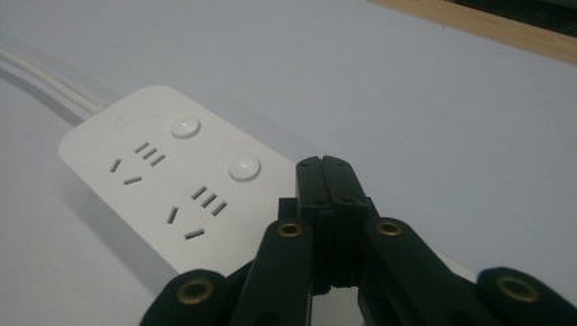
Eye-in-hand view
* **pixel (212, 162) distance from pixel (251, 127) (millimetres):** 62
* **straight-line distance pixel (225, 192) to pixel (129, 209) (millimetres):** 40
* **depth at pixel (225, 192) (millimetres):** 129
* **pixel (246, 140) depth (millimetres):** 147
* **excess range of pixel (251, 127) relative to pixel (212, 162) (millimetres):** 57
* **depth at pixel (478, 107) (millimetres):** 210
* **pixel (330, 205) camera range (millimetres):** 77
* **pixel (129, 209) z distance from camera (millimetres):** 123
